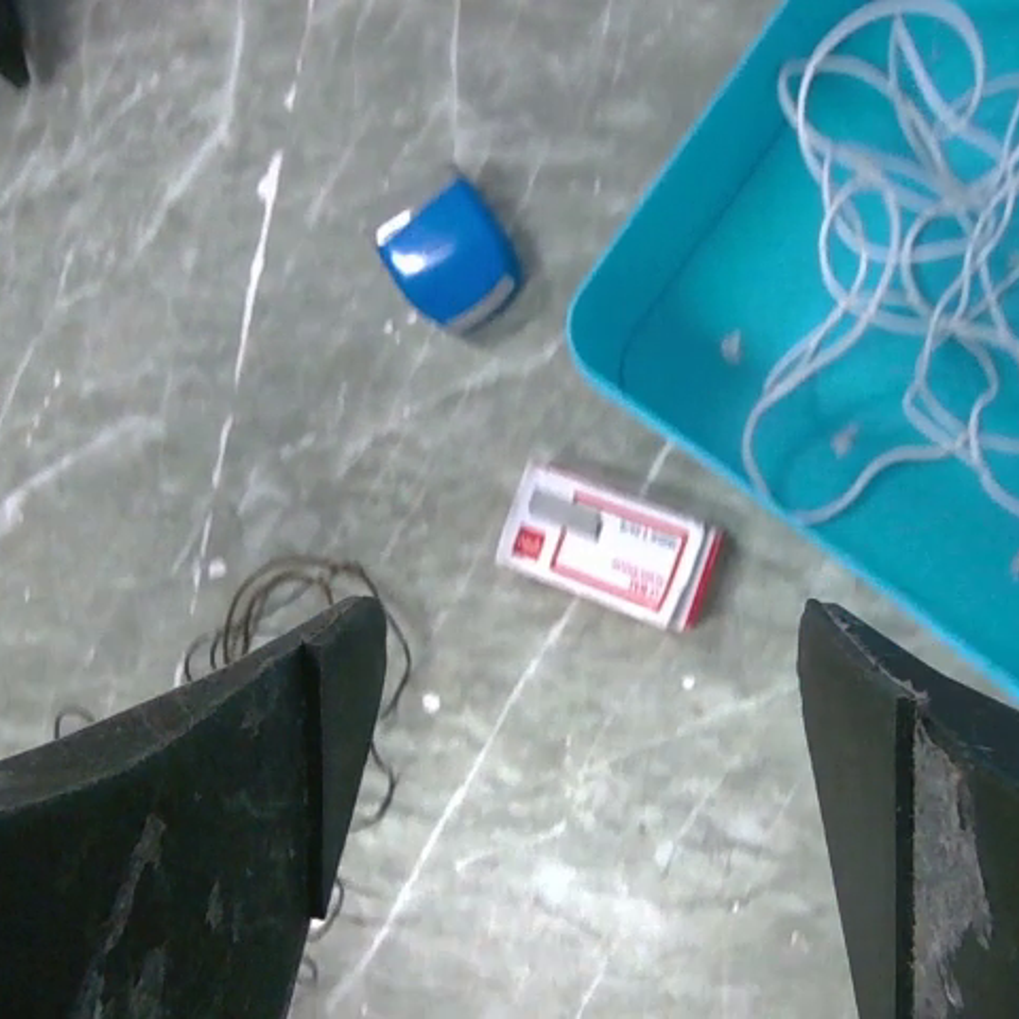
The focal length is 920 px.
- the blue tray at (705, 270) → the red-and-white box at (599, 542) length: 101 mm
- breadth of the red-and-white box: 37 mm
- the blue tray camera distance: 319 mm
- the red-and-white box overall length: 74 mm
